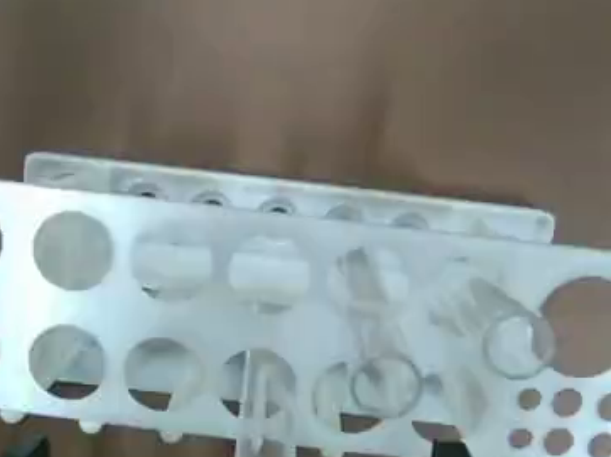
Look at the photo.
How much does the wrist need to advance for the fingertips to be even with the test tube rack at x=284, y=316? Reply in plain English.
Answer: In the pointing direction, the distance still to close between the jaws and the test tube rack at x=284, y=316 is 3.3 cm.
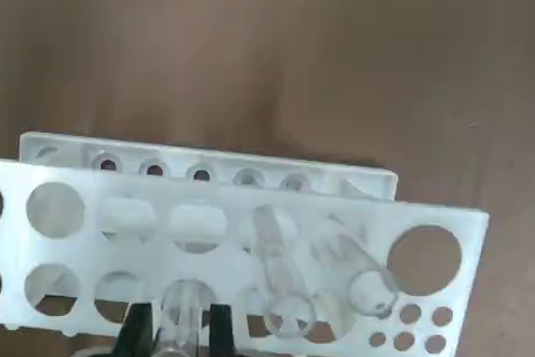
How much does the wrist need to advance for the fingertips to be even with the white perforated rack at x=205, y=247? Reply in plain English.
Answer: In the pointing direction, the distance still to close between the jaws and the white perforated rack at x=205, y=247 is 2.6 cm.
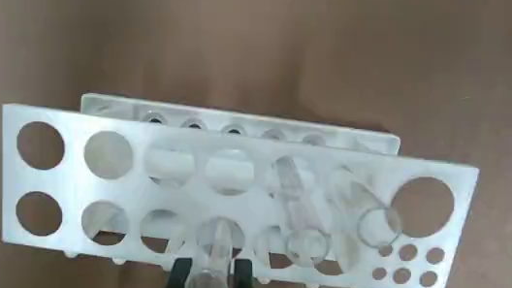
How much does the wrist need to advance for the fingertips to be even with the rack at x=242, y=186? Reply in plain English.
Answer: In the pointing direction, the distance still to close between the jaws and the rack at x=242, y=186 is 2.6 cm.
